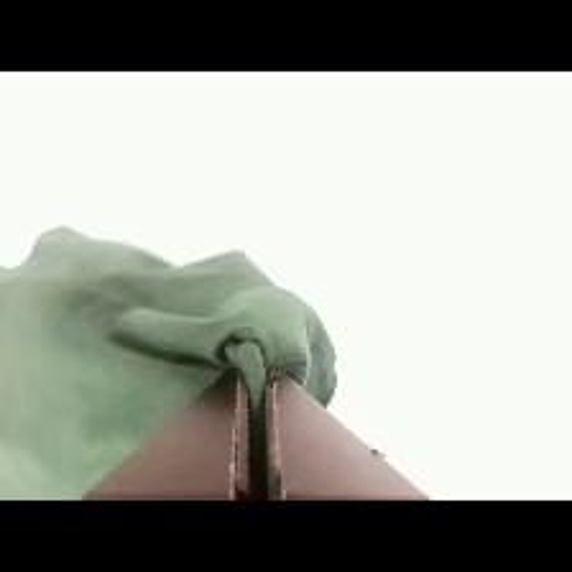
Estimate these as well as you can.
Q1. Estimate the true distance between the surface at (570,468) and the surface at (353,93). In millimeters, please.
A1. about 322 mm

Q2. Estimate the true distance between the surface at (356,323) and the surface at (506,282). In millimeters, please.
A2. about 118 mm

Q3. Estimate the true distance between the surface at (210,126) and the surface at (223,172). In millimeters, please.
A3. about 33 mm

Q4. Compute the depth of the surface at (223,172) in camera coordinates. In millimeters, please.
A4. about 439 mm

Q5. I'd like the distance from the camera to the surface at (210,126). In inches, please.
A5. about 17 in

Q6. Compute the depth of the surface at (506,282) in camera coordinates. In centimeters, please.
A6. about 46 cm

